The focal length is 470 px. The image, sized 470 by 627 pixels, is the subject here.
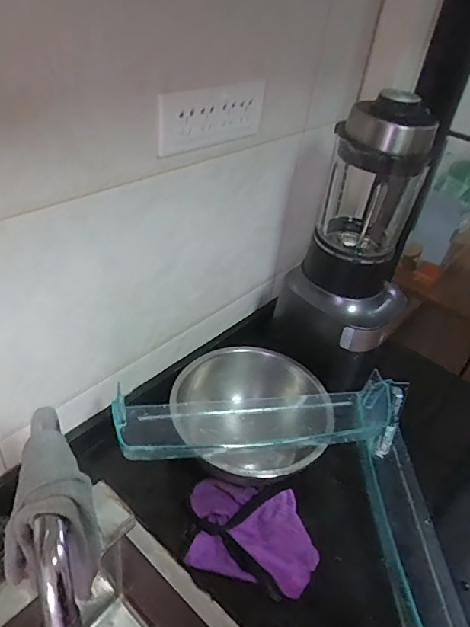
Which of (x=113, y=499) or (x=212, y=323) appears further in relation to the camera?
(x=212, y=323)

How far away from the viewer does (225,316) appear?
0.881 m

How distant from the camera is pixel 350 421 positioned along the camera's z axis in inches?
28.92

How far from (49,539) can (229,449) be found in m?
0.303

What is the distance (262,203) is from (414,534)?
1.915 feet

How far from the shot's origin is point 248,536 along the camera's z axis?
63.3cm

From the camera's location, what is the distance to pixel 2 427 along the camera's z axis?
60.3cm

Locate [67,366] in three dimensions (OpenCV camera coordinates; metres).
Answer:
(-0.227, 0.072, 0.634)

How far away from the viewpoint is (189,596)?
59.5 cm

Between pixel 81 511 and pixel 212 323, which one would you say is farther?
pixel 212 323

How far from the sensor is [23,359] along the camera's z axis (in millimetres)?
572

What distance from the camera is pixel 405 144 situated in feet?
2.171

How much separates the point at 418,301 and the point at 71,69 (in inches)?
42.84

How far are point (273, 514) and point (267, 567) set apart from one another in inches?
2.72

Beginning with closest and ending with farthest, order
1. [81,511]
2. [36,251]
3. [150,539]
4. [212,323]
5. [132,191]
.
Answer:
[81,511], [36,251], [132,191], [150,539], [212,323]

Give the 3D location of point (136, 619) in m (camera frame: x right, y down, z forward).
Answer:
(-0.153, 0.478, 0.727)

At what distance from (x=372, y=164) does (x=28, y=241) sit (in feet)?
1.530

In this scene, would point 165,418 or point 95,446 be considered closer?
point 165,418

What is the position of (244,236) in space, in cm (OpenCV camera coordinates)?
(1.6, -13.7, 83.3)

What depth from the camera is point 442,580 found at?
0.646m

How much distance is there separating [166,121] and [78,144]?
0.115m

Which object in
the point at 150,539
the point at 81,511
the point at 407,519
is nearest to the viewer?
the point at 81,511

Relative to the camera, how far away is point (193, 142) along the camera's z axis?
1.982 ft
